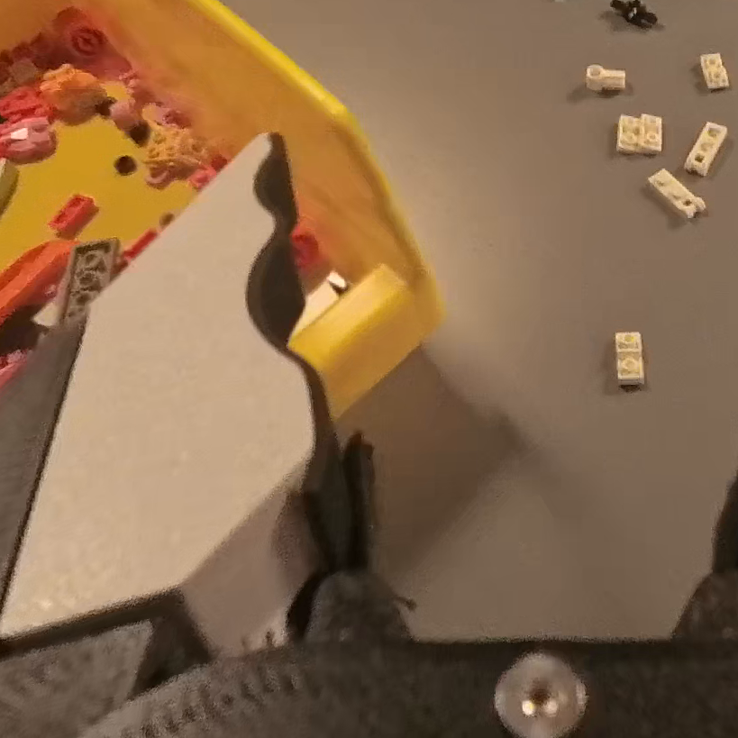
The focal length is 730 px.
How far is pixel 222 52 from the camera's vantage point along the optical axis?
205mm

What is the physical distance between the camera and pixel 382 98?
0.303 meters

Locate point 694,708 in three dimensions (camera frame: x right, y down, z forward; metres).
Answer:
(0.023, 0.023, 0.052)

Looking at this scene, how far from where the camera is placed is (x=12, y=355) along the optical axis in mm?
290

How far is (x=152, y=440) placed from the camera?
83 mm

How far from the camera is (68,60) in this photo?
362 millimetres

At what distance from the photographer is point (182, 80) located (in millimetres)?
276

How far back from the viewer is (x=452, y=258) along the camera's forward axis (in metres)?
0.260

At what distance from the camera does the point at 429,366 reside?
0.809 ft

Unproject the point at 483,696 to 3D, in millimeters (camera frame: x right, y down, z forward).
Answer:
(9, 22, 56)

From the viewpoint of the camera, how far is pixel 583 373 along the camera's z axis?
0.749 ft
